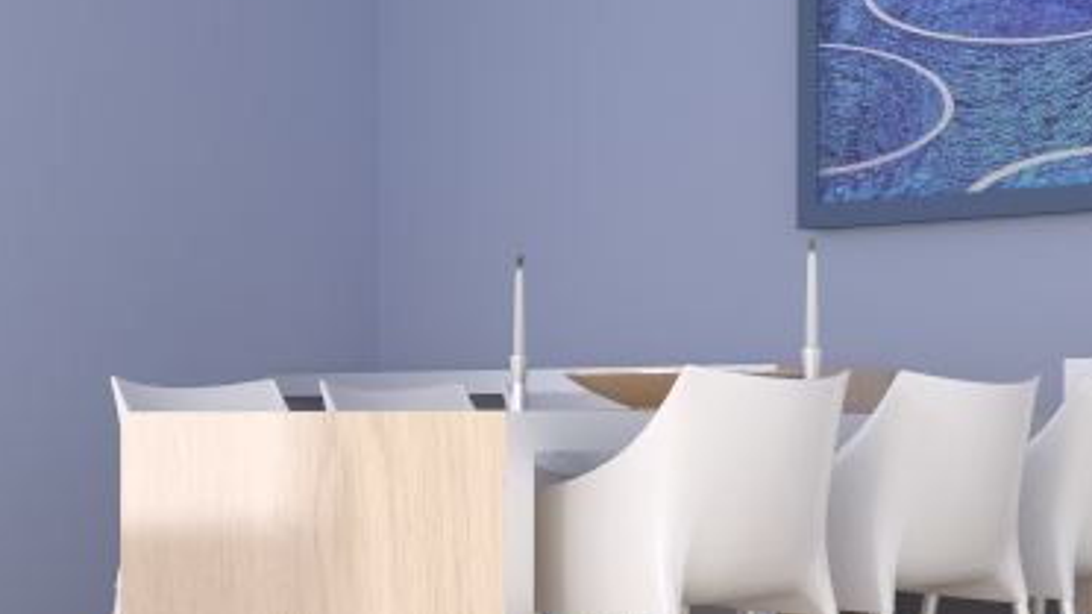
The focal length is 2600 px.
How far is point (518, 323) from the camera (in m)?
5.511
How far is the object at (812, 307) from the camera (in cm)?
497.5
